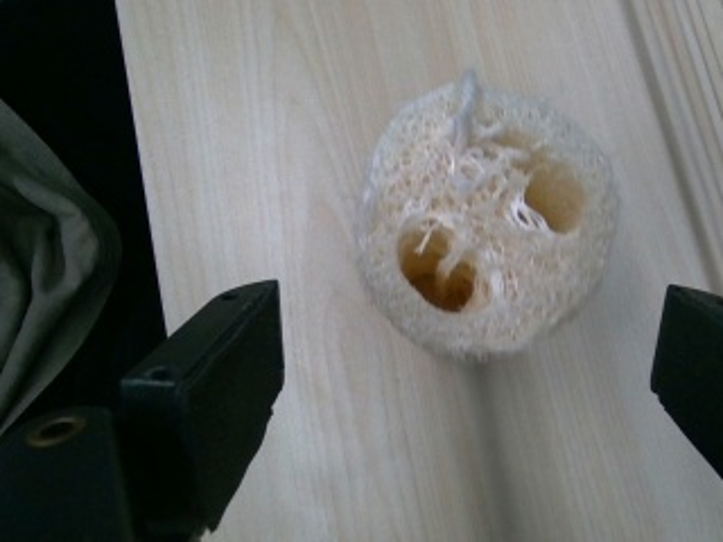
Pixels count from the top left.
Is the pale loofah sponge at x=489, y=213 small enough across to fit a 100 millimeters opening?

Yes.

